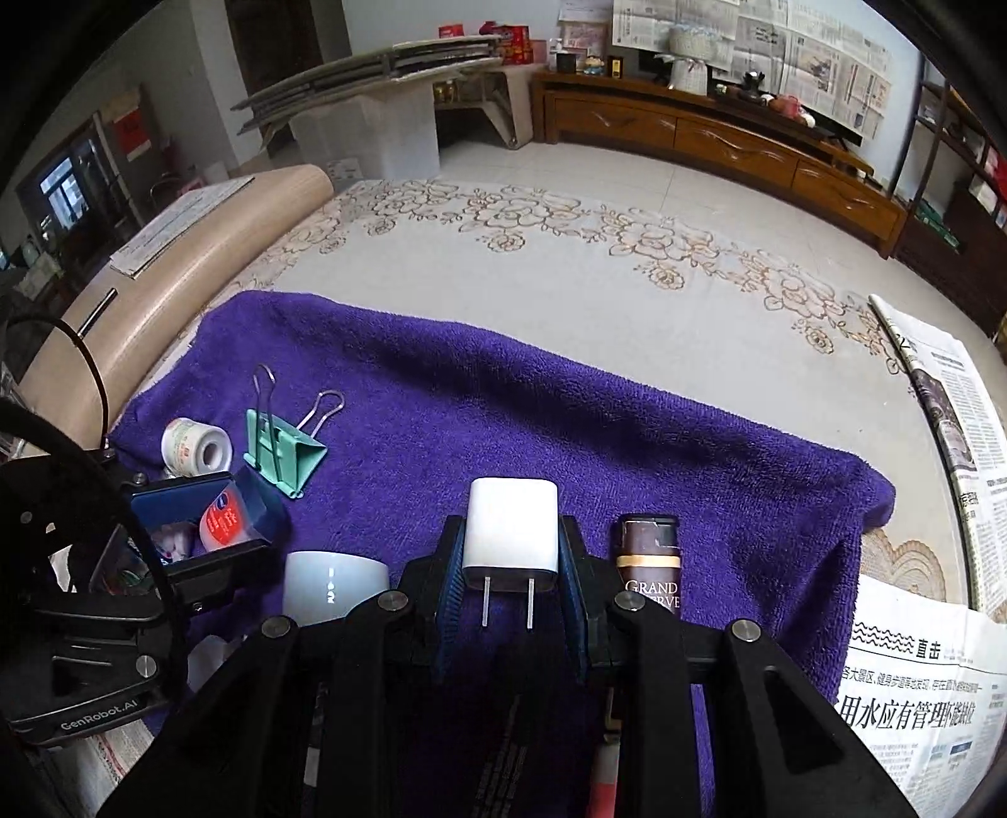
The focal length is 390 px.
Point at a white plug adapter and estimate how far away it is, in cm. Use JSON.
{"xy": [511, 526], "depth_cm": 10.7}
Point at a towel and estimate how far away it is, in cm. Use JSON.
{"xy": [445, 404], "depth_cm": 16.4}
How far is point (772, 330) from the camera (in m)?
0.19
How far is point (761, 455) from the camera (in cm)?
11.5
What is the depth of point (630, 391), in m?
0.13
